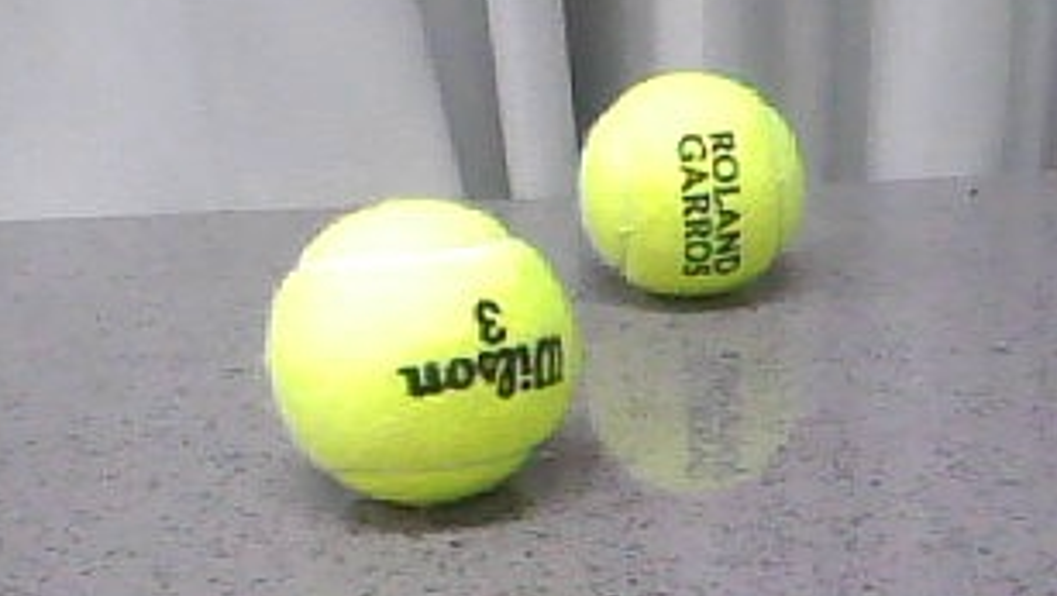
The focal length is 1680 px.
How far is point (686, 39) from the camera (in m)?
0.634
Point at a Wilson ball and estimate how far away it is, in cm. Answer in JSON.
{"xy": [418, 349], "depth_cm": 34.6}
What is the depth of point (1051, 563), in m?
0.344
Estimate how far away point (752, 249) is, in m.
0.500
